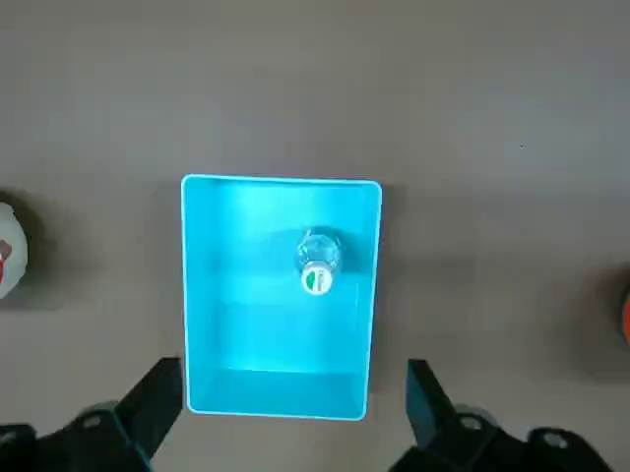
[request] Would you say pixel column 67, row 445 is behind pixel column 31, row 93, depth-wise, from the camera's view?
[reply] No
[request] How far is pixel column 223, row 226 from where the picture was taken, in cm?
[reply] 56.8 cm
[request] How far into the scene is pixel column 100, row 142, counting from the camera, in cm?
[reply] 54.9 cm
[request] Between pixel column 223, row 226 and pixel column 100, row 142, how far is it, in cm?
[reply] 21.4 cm
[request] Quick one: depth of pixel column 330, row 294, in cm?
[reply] 58.5 cm
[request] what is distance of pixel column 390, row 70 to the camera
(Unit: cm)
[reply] 52.6 cm
